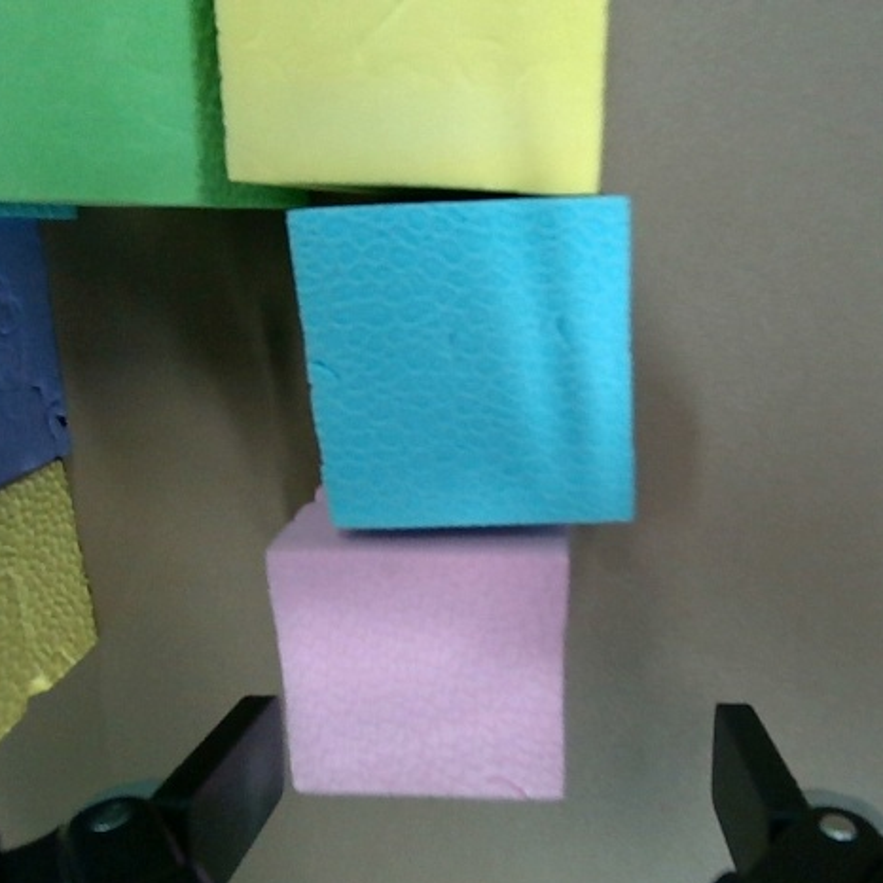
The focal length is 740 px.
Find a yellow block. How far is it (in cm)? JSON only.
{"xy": [360, 93], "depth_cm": 11.9}
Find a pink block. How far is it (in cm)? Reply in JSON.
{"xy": [419, 639], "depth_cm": 14.8}
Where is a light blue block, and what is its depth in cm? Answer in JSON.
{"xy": [470, 364], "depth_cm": 13.4}
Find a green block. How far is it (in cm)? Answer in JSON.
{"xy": [78, 103], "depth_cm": 11.9}
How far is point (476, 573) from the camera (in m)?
0.14
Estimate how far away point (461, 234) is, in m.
0.13
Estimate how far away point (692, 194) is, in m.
0.18
